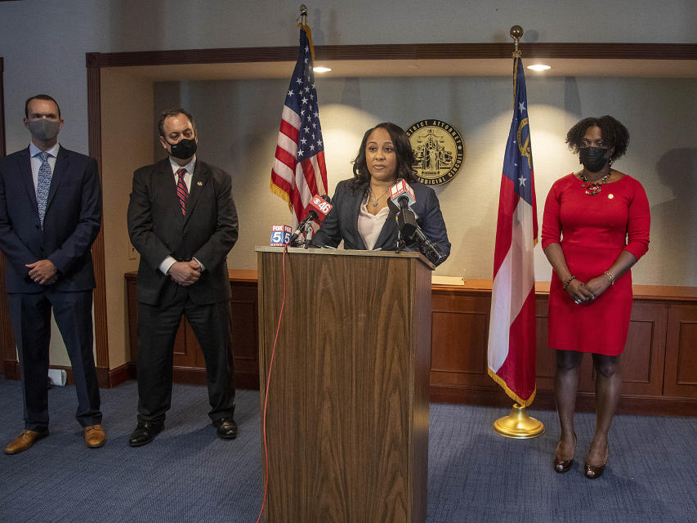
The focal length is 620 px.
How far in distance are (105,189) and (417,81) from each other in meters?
2.36

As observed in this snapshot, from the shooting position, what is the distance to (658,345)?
156 inches

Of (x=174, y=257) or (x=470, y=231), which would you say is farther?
(x=470, y=231)

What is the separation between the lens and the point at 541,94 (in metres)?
4.42

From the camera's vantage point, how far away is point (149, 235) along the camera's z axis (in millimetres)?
3316

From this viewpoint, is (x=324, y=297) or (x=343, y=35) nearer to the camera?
(x=324, y=297)

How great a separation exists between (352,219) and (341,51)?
182cm

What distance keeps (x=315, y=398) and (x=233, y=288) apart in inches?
94.6

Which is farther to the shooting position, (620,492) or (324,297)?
(620,492)

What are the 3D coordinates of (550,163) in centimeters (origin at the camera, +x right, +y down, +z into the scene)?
(144, -71, 448)

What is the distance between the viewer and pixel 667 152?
4361 millimetres

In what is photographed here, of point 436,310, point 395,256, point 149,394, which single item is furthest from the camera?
point 436,310

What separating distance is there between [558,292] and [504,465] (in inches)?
37.0

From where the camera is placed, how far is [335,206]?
8.83ft

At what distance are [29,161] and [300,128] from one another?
63.9 inches

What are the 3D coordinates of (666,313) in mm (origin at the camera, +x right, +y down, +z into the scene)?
(1990, 325, 3938)

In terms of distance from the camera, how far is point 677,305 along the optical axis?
12.9ft

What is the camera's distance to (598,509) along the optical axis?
9.07 feet

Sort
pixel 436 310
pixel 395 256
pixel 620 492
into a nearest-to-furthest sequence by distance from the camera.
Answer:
pixel 395 256, pixel 620 492, pixel 436 310

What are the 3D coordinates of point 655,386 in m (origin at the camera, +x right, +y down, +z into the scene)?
(1.96, 0.79, 4.00)

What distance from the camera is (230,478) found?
9.87 ft

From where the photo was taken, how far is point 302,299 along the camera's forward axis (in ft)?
6.80

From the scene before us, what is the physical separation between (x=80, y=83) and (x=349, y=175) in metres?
2.00
